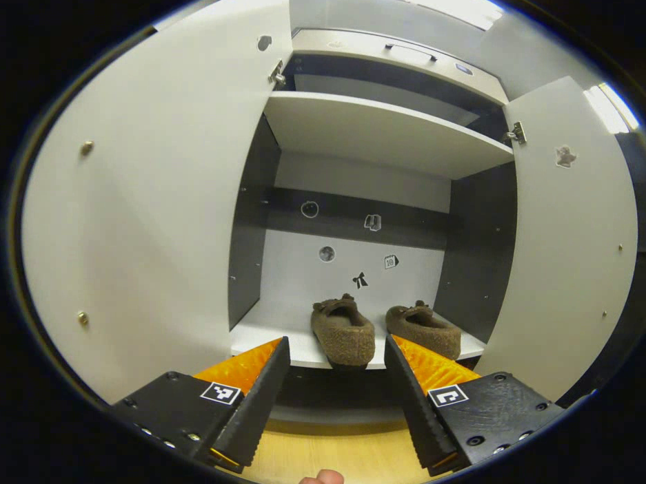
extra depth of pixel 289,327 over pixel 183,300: 23 centimeters
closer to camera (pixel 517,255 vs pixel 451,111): pixel 517,255
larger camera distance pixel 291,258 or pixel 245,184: pixel 291,258
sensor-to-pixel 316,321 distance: 35 centimeters
